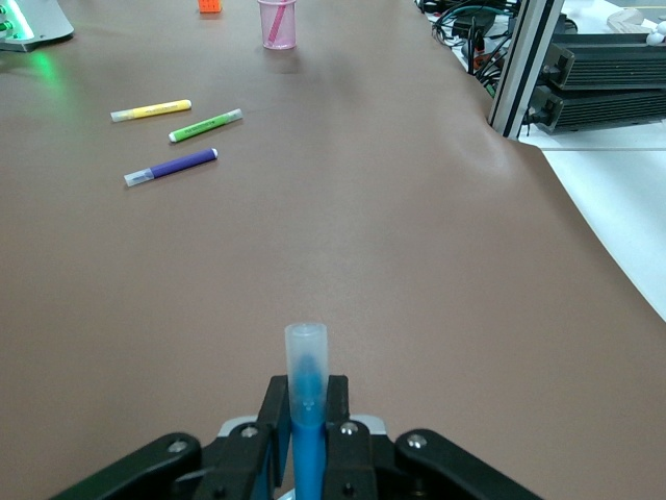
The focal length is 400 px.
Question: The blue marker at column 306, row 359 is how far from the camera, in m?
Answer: approximately 0.146 metres

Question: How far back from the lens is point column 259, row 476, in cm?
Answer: approximately 9.9 centimetres

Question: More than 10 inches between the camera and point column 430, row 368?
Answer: yes

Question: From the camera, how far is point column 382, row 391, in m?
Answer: approximately 0.335 metres

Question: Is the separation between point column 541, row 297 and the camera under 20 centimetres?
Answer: no

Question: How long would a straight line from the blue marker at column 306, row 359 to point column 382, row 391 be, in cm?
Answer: approximately 21.1 centimetres

